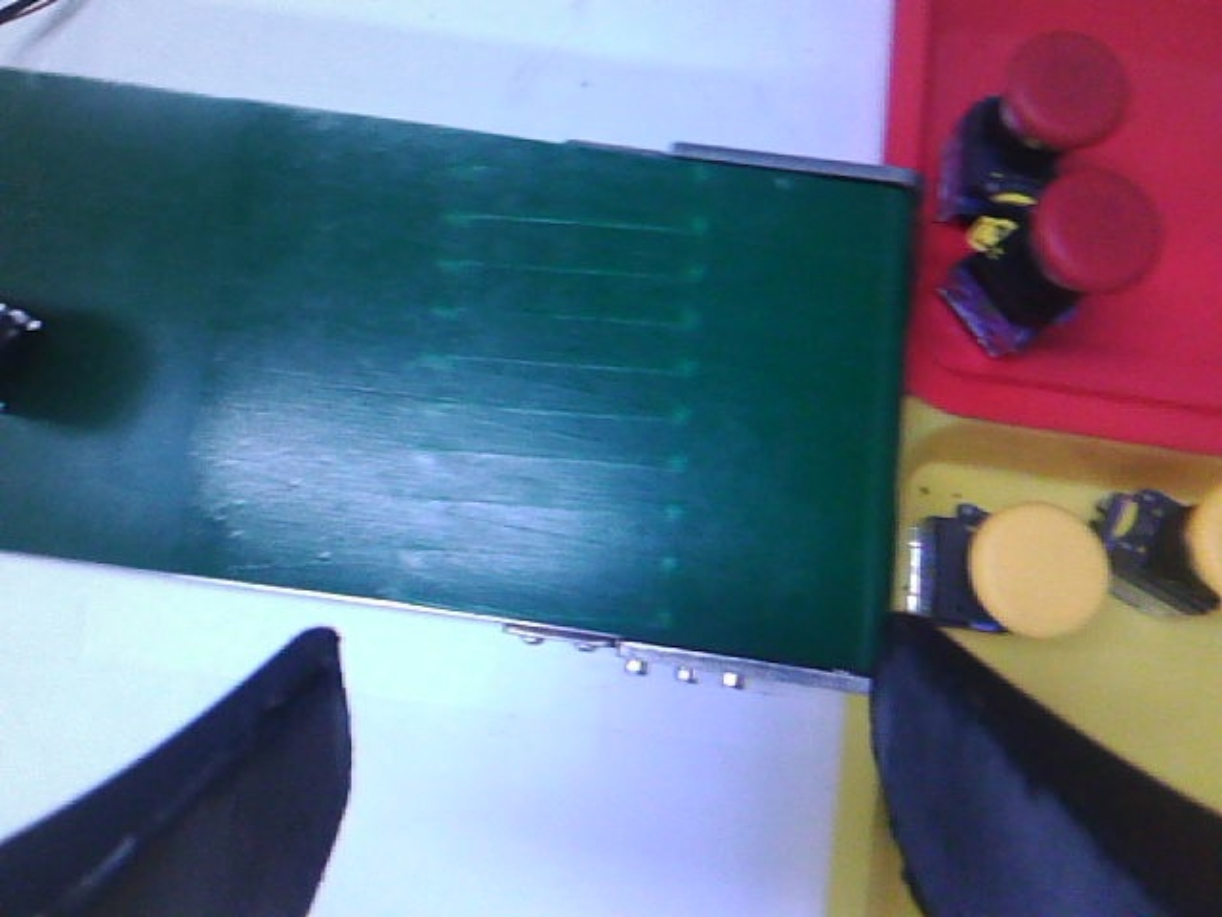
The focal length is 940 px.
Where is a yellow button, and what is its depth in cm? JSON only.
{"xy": [1037, 564], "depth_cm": 26.4}
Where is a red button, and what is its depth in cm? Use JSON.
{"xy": [1066, 85], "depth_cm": 29.0}
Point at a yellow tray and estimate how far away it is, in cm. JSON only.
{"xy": [1135, 679], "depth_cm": 33.3}
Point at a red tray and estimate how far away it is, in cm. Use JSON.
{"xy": [1131, 371], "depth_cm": 34.8}
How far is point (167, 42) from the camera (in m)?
0.375
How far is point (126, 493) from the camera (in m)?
0.272
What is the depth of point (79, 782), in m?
0.328
